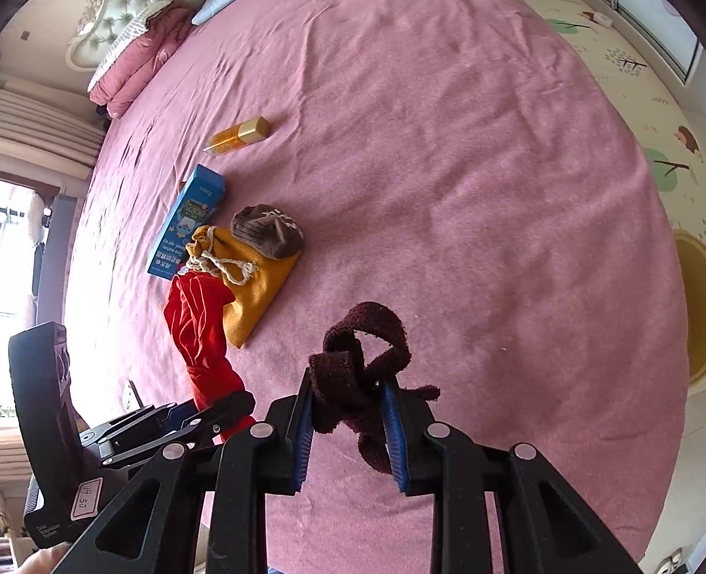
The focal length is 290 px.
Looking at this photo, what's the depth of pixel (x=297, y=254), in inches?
About 11.1 in.
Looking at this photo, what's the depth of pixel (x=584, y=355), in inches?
About 6.5 in.
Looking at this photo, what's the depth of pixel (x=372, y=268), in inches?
About 9.8 in.
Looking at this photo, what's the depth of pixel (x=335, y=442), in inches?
About 9.3 in.
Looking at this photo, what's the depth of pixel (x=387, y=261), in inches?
About 9.6 in.
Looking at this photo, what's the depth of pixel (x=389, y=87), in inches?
About 10.8 in.
